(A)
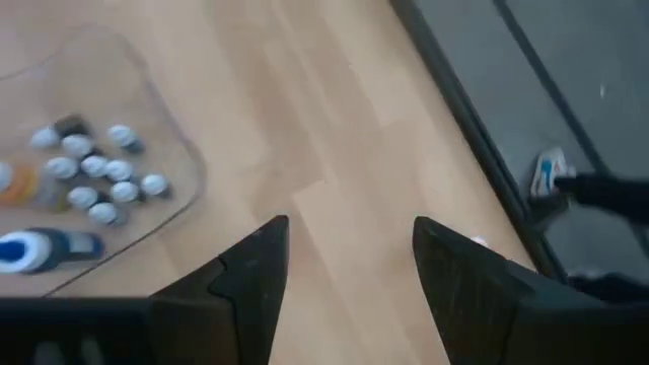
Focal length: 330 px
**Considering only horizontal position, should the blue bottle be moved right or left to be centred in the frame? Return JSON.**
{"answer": "right"}

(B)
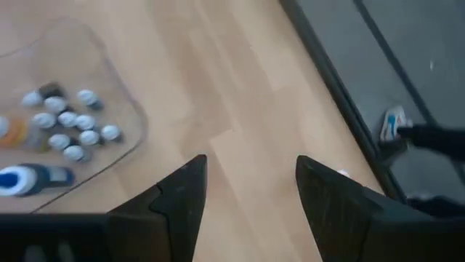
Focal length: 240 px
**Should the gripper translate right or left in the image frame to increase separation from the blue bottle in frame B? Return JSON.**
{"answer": "right"}

